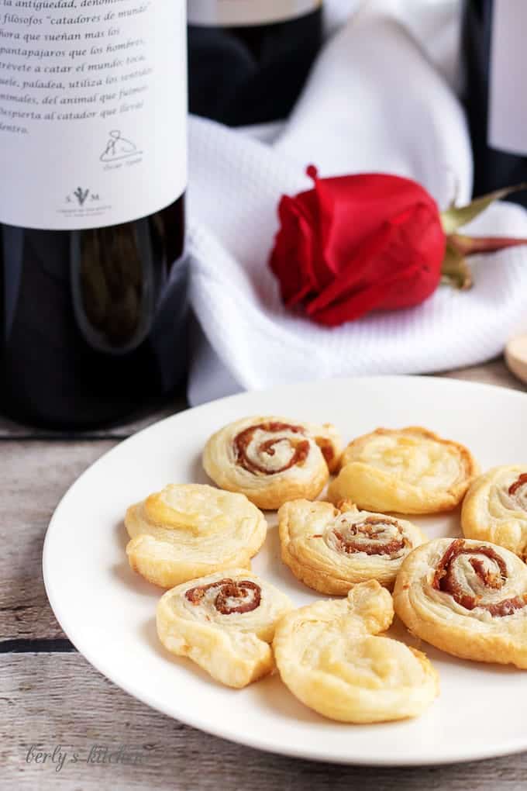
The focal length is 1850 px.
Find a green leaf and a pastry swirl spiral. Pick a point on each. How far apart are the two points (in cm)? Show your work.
Green leaf: at (456, 269), depth ~ 86.9 cm
Pastry swirl spiral: at (342, 544), depth ~ 66.4 cm
Offset across the image ~ 12.9 cm
Depth offset = 86.9 - 66.4 = 20.5 cm
Straight-line distance = sqrt(offset across the image**2 + depth offset**2) = sqrt(12.9**2 + 20.5**2) = 24.2 cm
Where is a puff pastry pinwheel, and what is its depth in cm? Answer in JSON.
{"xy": [353, 660], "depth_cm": 61.0}
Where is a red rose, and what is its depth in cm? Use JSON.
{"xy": [358, 246], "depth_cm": 83.1}
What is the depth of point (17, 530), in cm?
73.1
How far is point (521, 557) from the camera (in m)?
0.668
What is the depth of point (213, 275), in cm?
81.5
